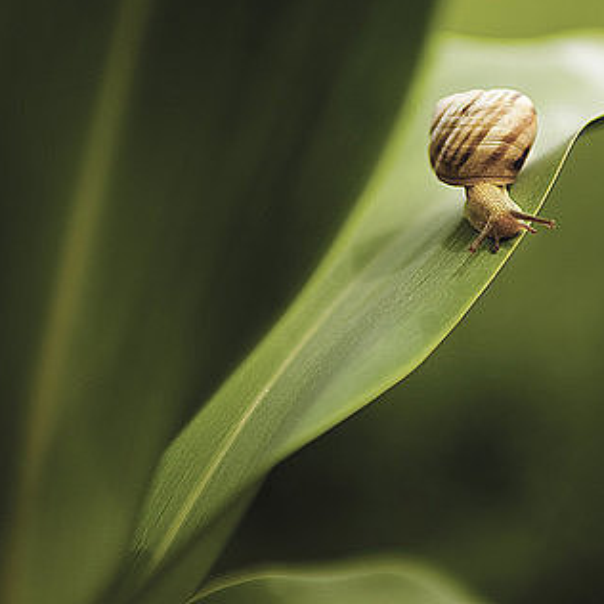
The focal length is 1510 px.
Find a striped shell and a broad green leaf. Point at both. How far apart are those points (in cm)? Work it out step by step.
Striped shell: pixel (480, 136), depth ≈ 24.9 cm
Broad green leaf: pixel (432, 262), depth ≈ 23.8 cm
Gap in the image plane ≈ 2.2 cm
Depth gap = 24.9 − 23.8 = 1.1 cm
Straight-line distance = √(gap in the image plane² + depth gap²) = √(2.2² + 1.1²) = 2.5 cm
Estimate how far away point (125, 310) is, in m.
0.23
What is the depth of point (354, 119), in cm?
22.4
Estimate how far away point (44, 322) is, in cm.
22.2
